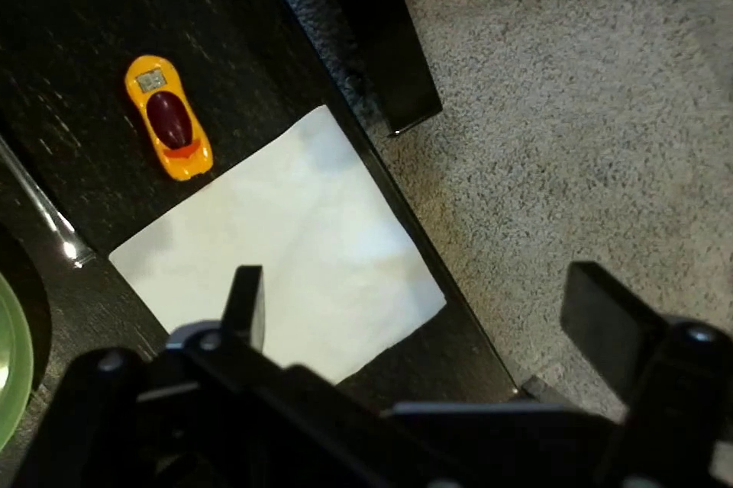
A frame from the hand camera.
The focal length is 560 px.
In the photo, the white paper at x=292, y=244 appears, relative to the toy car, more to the right.
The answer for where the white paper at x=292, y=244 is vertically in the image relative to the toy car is down.
